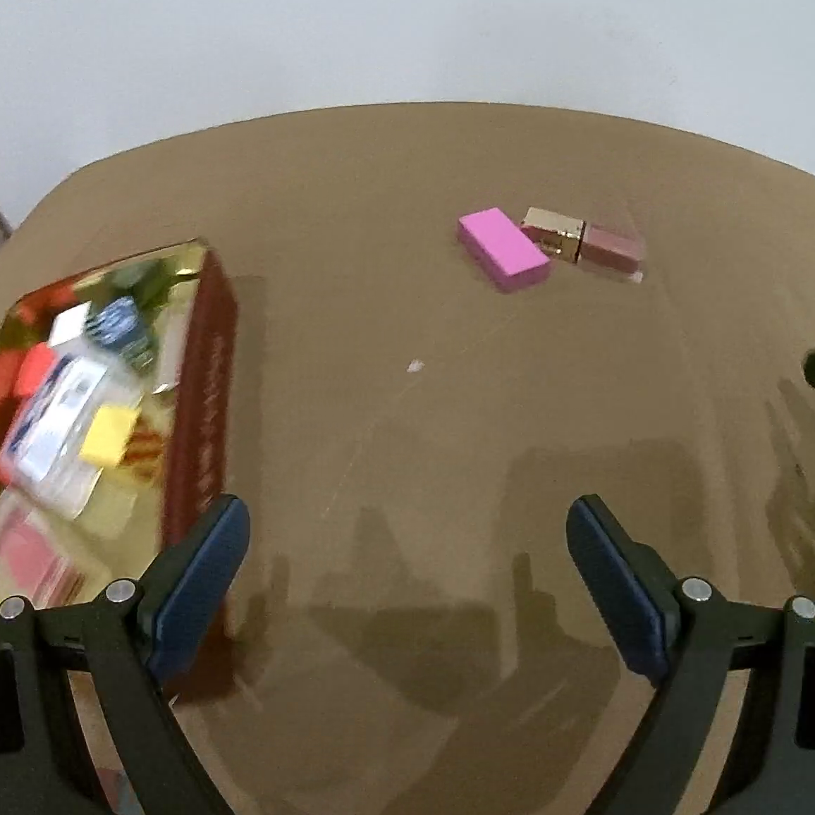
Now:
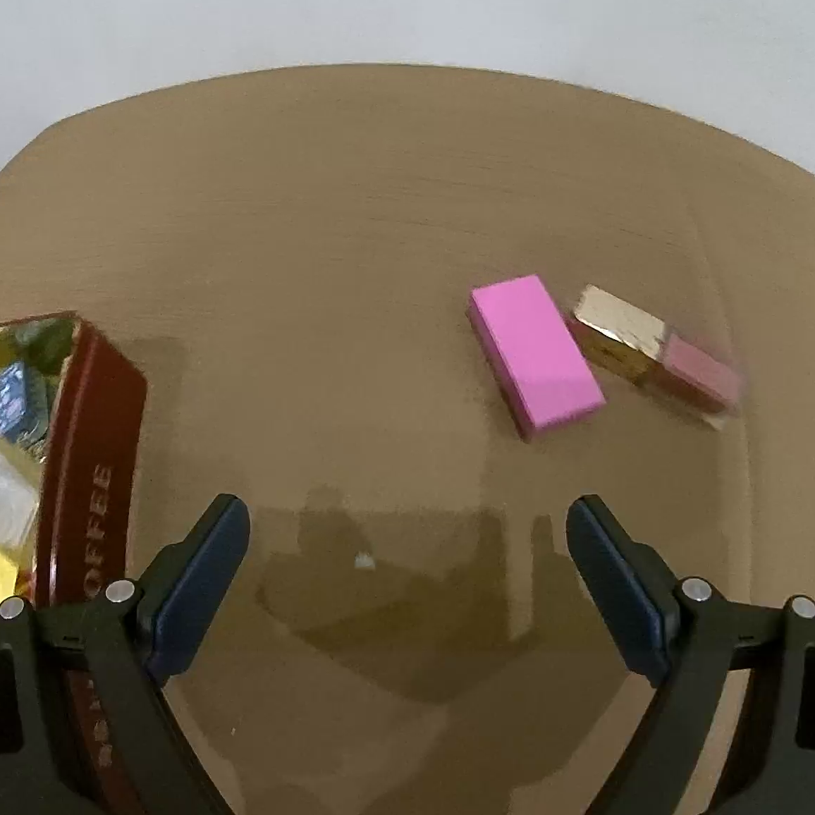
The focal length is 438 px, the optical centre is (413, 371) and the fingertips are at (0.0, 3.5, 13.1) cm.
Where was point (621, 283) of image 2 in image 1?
[553, 203]
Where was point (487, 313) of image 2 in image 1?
[469, 227]
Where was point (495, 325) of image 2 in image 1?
[474, 232]
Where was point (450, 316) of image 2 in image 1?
[445, 237]
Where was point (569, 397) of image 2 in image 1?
[527, 262]
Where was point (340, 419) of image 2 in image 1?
[380, 303]
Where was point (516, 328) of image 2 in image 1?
[488, 233]
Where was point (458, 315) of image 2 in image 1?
[450, 233]
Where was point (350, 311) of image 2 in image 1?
[377, 242]
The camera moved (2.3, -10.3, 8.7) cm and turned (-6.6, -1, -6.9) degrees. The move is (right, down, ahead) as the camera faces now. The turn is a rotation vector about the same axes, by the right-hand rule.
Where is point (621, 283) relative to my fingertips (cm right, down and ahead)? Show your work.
Match in image 1: (553, 203)
Lens distortion: too large to triangulate
Depth ≈ 21.5 cm
Right of the camera ≈ 11.3 cm
Down from the camera ≈ -4.8 cm
Offset = (right, down, depth) - fingertips = (11.3, -4.8, 21.5) - (0.0, 3.5, 13.1) = (11.3, -8.3, 8.4) cm
Between the fingers? no
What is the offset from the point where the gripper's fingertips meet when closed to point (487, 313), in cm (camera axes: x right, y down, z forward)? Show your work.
Match in image 1: (469, 227)
Lens distortion: too large to triangulate
Depth ≈ 17.8 cm
Right of the camera = (x - centre x) · depth / focal length = (487 - 413) · 17.8 / 438 = 3.0 cm
Down from the camera = (y - centre y) · depth / focal length = (313 - 371) · 17.8 / 438 = -2.4 cm
Offset = (right, down, depth) - fingertips = (3.0, -2.4, 17.8) - (0.0, 3.5, 13.1) = (3.0, -5.9, 4.7) cm
Between the fingers? no
